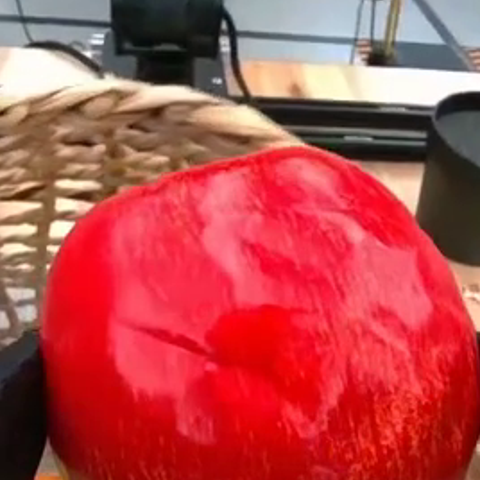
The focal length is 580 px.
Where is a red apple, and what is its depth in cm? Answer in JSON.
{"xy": [262, 373], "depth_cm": 8.0}
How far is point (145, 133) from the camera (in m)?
0.166
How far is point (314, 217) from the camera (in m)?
0.089
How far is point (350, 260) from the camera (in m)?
0.087
